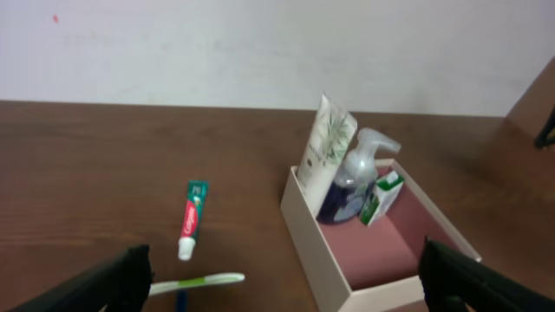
**From the camera's view, does the toothbrush at (222, 278) sit left or right of the gripper?**
Left

**Is the bottle at (355, 178) sitting left or right of the toothpaste tube at (197, 190) in the photo?**
Right

**Would the gripper's fingertips be short of the bottle at (355, 178) after a 5 inches push forward? (Y/N)**
Y

**After the gripper moves 10 inches in its pointing direction, are the fingertips short of the point level with the toothbrush at (222, 278)? (Y/N)**
N

